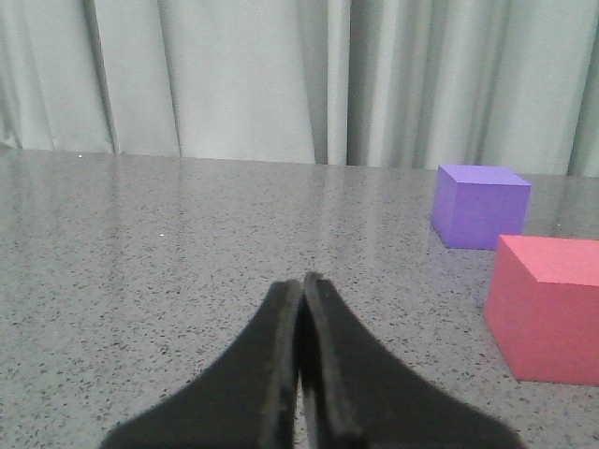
Grasp planning: width of the purple block?
[A] 4.8 centimetres
[B] 13.4 centimetres
[C] 8.0 centimetres
[C] 8.0 centimetres
Let me know the depth of the purple block.
[A] 38.4 centimetres
[B] 296.3 centimetres
[C] 149.9 centimetres
[D] 75.9 centimetres
[A] 38.4 centimetres
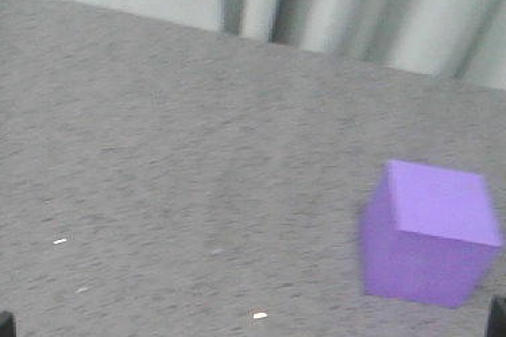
Grasp planning: width of the purple cube?
[A] 5.0 centimetres
[B] 2.8 centimetres
[C] 8.9 centimetres
[D] 1.5 centimetres
[C] 8.9 centimetres
Let me know the depth of the purple cube.
[A] 20.6 centimetres
[B] 66.2 centimetres
[C] 36.9 centimetres
[D] 11.5 centimetres
[C] 36.9 centimetres
